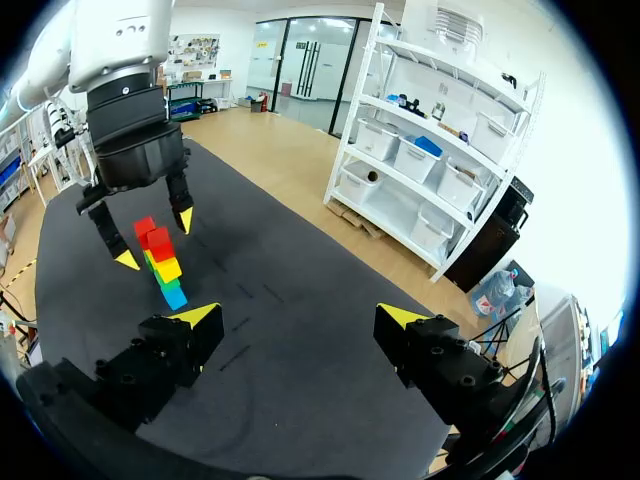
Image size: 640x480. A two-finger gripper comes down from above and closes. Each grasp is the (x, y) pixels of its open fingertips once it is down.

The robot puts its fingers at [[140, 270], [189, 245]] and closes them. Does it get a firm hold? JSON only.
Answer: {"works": true}

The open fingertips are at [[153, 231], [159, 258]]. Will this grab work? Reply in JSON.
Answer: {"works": false, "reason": "finger_hits_object"}

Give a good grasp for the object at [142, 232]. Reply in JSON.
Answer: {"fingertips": [[141, 259], [178, 242]]}

